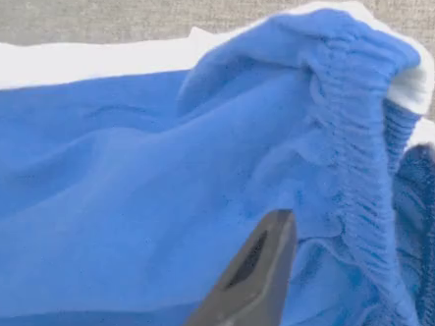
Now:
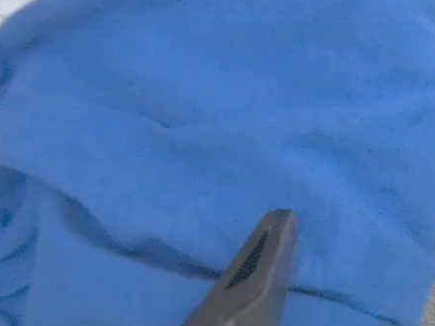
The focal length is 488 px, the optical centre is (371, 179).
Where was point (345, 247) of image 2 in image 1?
hidden
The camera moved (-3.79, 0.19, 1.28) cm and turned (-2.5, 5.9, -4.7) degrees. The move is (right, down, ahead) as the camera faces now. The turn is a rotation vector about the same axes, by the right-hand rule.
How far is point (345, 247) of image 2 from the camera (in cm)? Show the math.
Match in image 1: hidden, so can't triangulate
Depth by eye ≈ 10.8 cm
